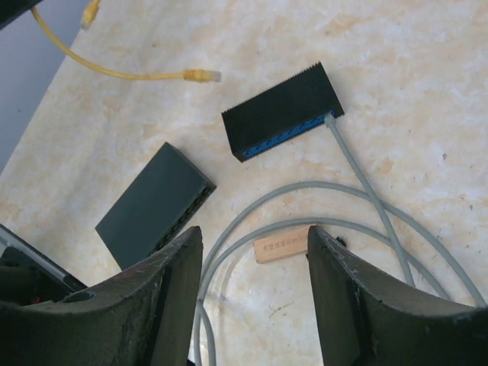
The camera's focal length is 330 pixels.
The horizontal offset in the image from the tool tip to the bright blue strip is sixty-nine millimetres to the right.
The bright blue strip lies ahead of the gripper tips, along the gripper axis, by two hundred twenty-five millimetres.
